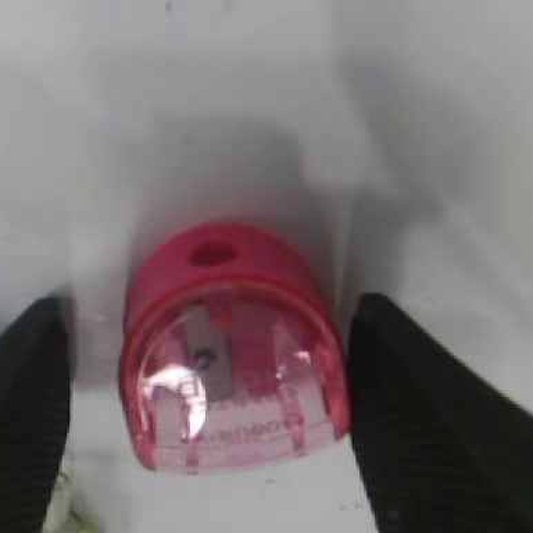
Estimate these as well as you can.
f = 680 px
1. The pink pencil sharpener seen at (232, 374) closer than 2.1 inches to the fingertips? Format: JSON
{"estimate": true}
